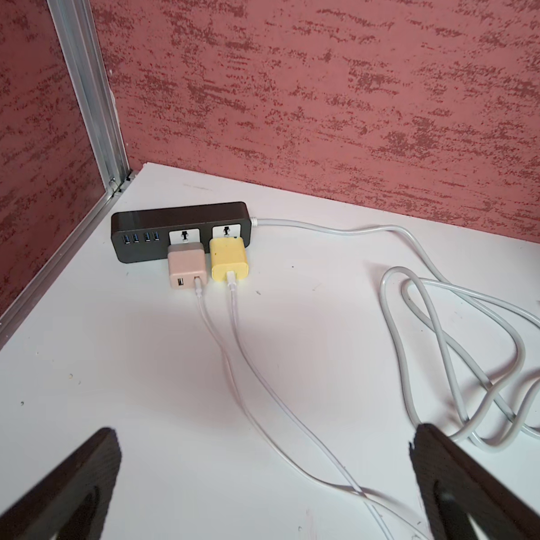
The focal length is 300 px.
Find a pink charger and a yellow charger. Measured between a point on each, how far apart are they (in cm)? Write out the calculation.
Pink charger: pixel (187, 267), depth ≈ 33.9 cm
Yellow charger: pixel (229, 259), depth ≈ 35.2 cm
Offset across the image ≈ 4.6 cm
Depth offset = 35.2 - 33.9 = 1.3 cm
Total distance = √(offset across the image² + depth offset²) = √(4.6² + 1.3²) = 4.8 cm
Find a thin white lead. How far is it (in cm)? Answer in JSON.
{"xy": [233, 308], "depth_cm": 33.8}
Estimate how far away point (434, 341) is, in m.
0.343
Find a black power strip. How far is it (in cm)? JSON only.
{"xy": [180, 219], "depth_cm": 35.0}
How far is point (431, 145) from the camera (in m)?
0.403
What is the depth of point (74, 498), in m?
0.072
